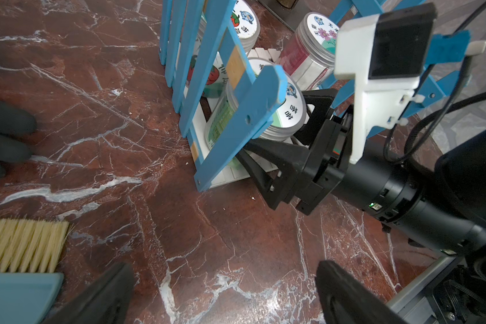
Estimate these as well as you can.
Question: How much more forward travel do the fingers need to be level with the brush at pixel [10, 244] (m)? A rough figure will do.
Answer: About 0.05 m

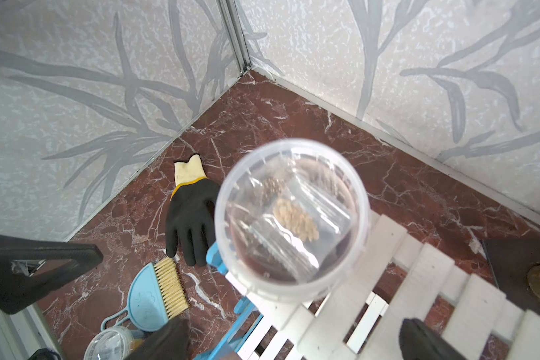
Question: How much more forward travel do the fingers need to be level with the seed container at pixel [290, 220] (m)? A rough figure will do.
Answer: About 0.02 m

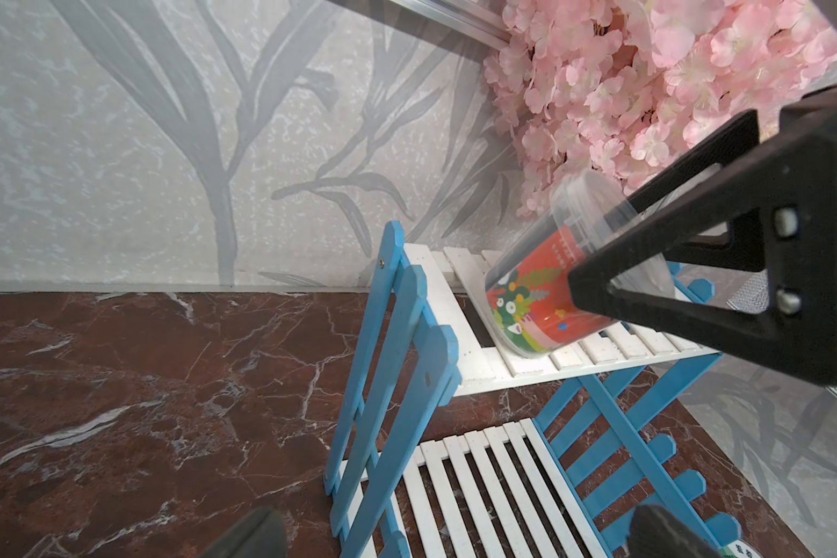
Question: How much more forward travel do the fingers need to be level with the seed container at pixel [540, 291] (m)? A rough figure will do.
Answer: About 0.08 m

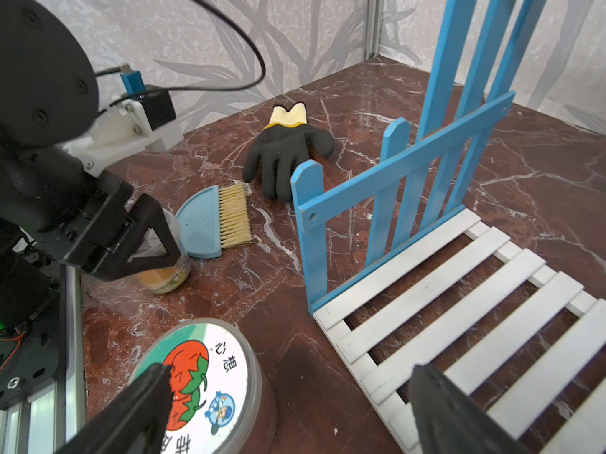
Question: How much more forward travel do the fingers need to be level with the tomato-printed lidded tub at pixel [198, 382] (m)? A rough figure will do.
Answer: About 0.05 m

